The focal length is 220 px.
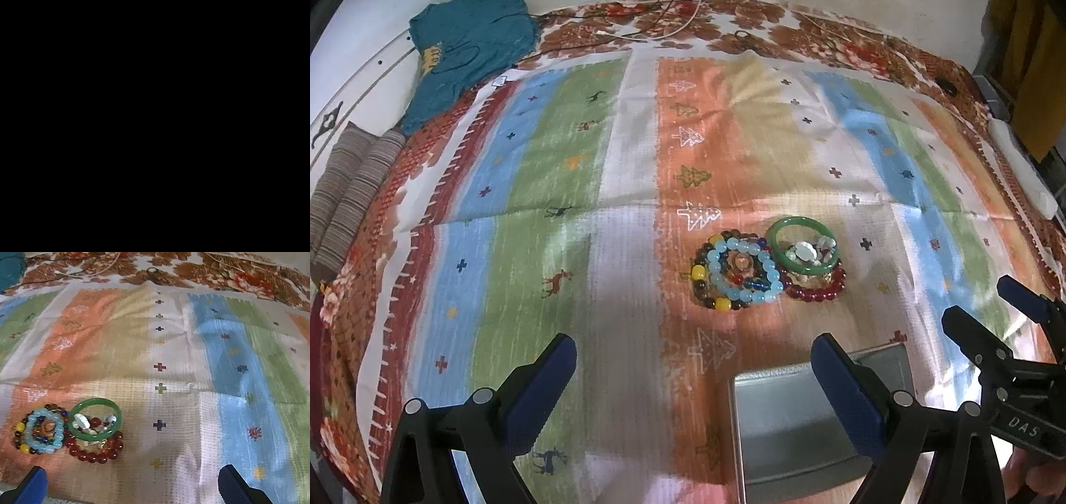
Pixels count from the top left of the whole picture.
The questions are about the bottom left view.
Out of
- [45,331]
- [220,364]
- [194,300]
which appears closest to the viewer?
[220,364]

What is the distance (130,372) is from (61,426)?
0.13 meters

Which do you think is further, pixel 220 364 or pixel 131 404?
pixel 220 364

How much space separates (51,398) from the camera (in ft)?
0.95

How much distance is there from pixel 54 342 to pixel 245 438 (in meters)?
0.38

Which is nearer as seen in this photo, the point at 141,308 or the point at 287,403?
the point at 287,403

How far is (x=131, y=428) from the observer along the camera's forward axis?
0.27 metres

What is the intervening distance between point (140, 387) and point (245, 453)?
171mm

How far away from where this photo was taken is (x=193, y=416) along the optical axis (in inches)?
10.77

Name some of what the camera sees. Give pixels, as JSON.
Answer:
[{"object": "blue bracelet", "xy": [45, 435]}]

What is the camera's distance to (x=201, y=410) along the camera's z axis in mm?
277

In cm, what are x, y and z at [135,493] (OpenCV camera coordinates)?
(-2.0, 12.4, 20.7)

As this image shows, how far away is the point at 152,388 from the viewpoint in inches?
11.99

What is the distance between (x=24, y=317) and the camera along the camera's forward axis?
1.539 feet

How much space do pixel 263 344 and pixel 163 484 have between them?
0.37 metres

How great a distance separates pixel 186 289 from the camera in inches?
23.79

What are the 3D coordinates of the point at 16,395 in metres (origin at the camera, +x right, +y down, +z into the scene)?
(-0.214, 0.021, 0.286)

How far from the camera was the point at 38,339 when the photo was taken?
397mm
